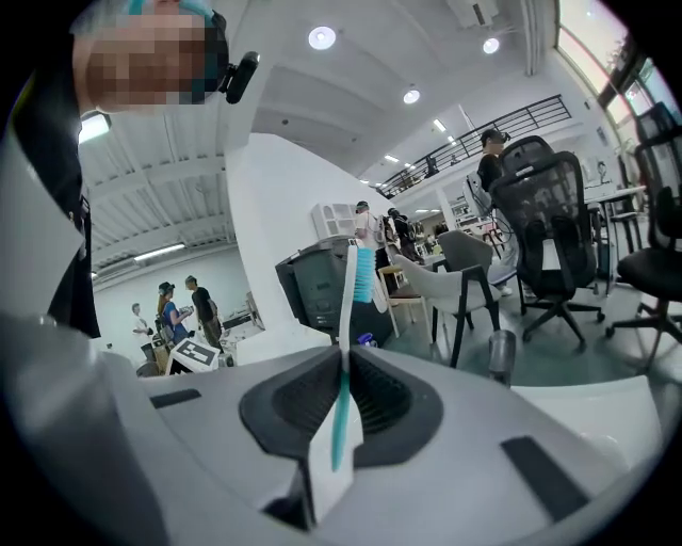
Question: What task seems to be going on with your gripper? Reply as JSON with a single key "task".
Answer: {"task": "holding a toothbrush upright in the gripper"}

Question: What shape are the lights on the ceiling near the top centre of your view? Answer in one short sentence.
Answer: Those ceiling lights are round.

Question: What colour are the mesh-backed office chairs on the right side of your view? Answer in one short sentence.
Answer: The mesh-backed office chairs are black.

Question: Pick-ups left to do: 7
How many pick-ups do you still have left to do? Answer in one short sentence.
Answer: There are 7 pick-ups left to do.

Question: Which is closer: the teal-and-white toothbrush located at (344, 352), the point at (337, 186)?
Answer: The teal-and-white toothbrush located at (344, 352)

